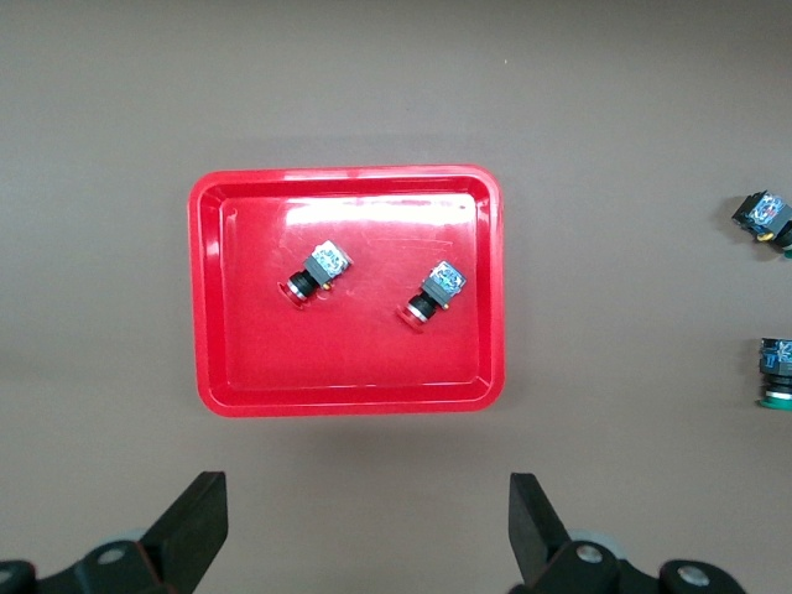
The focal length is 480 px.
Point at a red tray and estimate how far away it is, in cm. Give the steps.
Pixel: (248, 358)
Edges: (193, 295), (504, 287)
Span in pixels = √((504 − 193)² + (295 − 287)²) = 311 px
True span ≈ 33.1 cm
Distance = focal length × true span ÷ span in pixels = 480 × 33.1 ÷ 311 = 51.1 cm
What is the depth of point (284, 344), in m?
0.538
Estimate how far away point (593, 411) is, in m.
0.548
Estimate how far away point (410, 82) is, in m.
0.525
